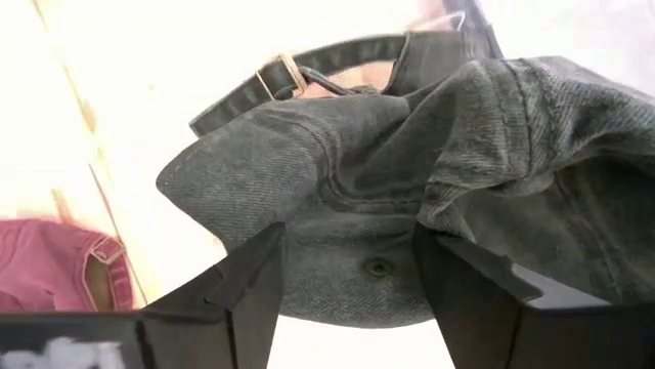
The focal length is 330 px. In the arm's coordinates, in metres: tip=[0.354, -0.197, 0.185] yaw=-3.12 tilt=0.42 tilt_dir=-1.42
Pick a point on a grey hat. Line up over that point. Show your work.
Grey hat: pixel (409, 195)
Spot straight below the gripper: (357, 236)
Gap right in the image ≈ 0.019 m
Gap up in the image ≈ 0.015 m
Image right, in the arm's axes = (cos(yaw), sin(yaw)) = (cos(-3.12), sin(-3.12)) = (-1.000, -0.022)
Image up, in the arm's axes = (-sin(yaw), cos(yaw)) = (0.022, -1.000)
Move = gap right · image right + gap up · image up = 0.019 · (-1.000, -0.022) + 0.015 · (0.022, -1.000) = (-0.019, -0.015) m
New position = tip + move = (0.354, -0.197) + (-0.019, -0.015) = (0.335, -0.212) m
Length of the move = √((-0.019)² + (-0.015)²) = 0.024 m
Lined up before moving (within 0.02 m)? 0.024 ≥ 0.02, so no
